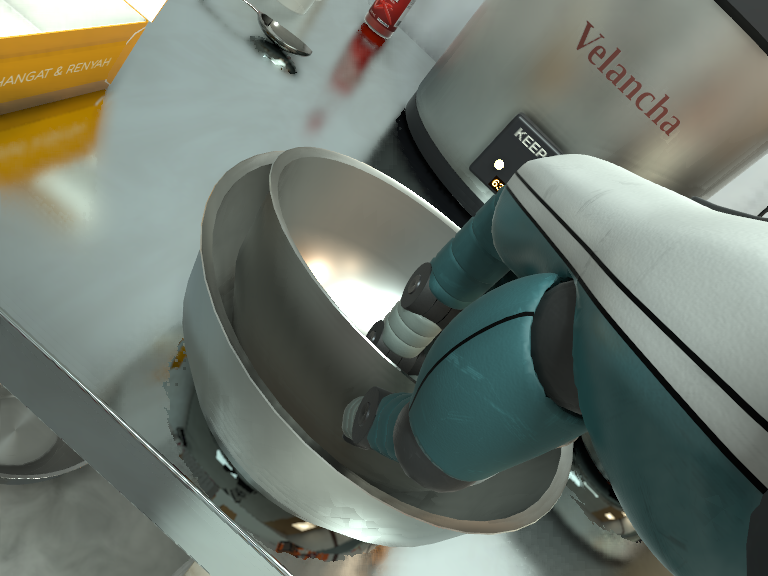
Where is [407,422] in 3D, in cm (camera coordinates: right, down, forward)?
(0.5, 3.0, 12.2)

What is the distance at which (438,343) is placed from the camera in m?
0.107

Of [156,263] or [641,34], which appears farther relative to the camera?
[641,34]

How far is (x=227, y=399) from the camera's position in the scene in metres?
0.187

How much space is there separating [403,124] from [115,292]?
1.448 feet

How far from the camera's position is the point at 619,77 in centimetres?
47.0

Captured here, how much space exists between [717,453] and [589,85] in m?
0.490

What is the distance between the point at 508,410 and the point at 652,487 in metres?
0.030

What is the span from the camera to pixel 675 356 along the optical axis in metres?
0.063

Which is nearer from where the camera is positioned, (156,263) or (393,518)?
(393,518)

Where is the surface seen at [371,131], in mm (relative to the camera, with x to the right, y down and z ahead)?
(-13, -157, 559)

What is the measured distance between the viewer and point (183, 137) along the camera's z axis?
361 millimetres

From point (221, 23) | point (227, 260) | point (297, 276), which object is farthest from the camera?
point (221, 23)

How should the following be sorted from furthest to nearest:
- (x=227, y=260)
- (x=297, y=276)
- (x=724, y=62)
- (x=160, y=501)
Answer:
(x=724, y=62), (x=227, y=260), (x=160, y=501), (x=297, y=276)

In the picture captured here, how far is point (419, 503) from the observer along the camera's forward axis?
269mm

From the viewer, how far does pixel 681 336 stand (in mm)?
64

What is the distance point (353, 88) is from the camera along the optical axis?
0.604m

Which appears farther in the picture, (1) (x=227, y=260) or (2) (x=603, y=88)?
(2) (x=603, y=88)

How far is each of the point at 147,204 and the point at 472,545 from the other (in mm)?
252

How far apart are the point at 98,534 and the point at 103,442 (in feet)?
2.373

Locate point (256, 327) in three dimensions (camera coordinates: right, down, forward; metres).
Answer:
(-0.045, 0.014, 0.197)

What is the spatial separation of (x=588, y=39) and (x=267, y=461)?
0.448 meters

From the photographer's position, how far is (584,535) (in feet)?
1.161
